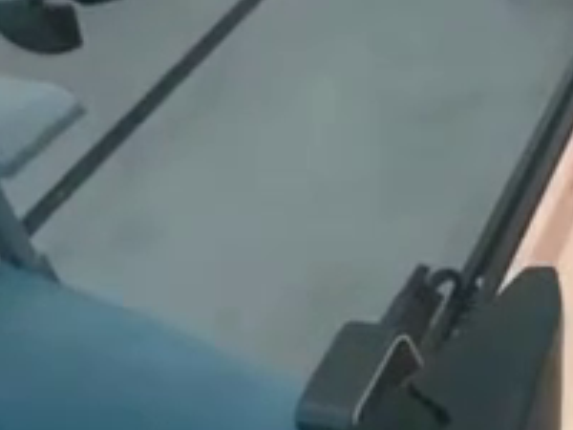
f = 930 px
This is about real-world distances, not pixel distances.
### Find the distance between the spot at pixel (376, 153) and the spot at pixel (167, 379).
It's about 4.0 ft.

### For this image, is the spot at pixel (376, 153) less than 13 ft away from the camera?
yes

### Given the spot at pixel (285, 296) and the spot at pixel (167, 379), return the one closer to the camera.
It looks like the spot at pixel (167, 379) is nearer.

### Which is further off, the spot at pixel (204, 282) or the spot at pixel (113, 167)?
The spot at pixel (113, 167) is more distant.

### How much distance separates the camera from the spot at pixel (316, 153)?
6.5 ft, roughly.

